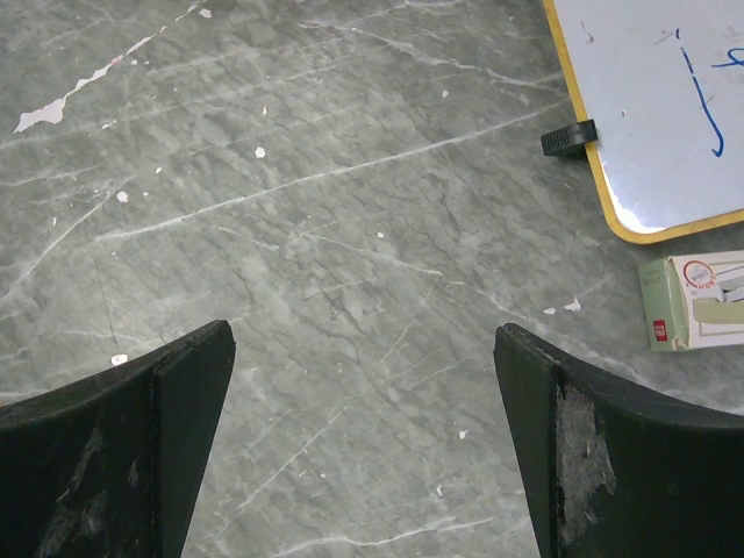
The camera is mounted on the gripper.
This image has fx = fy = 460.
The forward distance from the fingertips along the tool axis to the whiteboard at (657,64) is 7 inches.
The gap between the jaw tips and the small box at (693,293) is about 8 inches.
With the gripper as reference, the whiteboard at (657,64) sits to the right.
